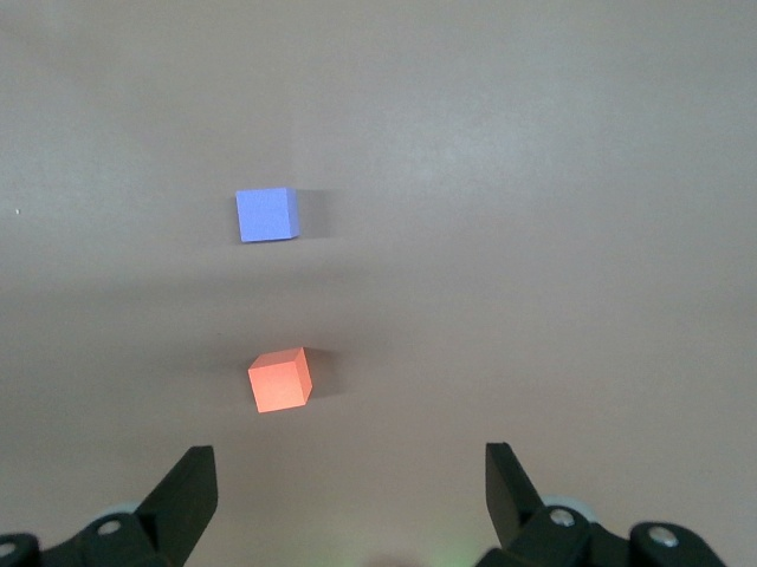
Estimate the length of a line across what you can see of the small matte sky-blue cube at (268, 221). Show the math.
Physical size ≈ 5.9 cm
Edge pixels: (265, 189), (270, 240)
Apparent size = √((270 - 265)² + (240 - 189)²) = 51 px
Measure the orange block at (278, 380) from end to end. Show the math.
Physical size ≈ 7.3 cm
Edge pixels: (252, 385), (309, 375)
Apparent size = √((309 - 252)² + (385 - 375)²) = 58 px
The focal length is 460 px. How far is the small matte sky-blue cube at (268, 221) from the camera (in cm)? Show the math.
Distance from the camera = focal length × physical size / apparent size = 460 × 5.9 / 51 = 53.2 cm
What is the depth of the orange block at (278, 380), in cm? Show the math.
Distance from the camera = focal length × physical size / apparent size = 460 × 7.3 / 58 = 57.9 cm
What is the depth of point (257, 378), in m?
0.578
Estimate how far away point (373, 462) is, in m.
0.667
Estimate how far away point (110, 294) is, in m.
0.618
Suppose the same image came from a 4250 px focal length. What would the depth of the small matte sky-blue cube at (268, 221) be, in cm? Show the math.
Distance from the camera = focal length × physical size / apparent size = 4250 × 5.9 / 51 = 491.7 cm
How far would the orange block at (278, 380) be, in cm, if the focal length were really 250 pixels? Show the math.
Distance from the camera = focal length × physical size / apparent size = 250 × 7.3 / 58 = 31.5 cm
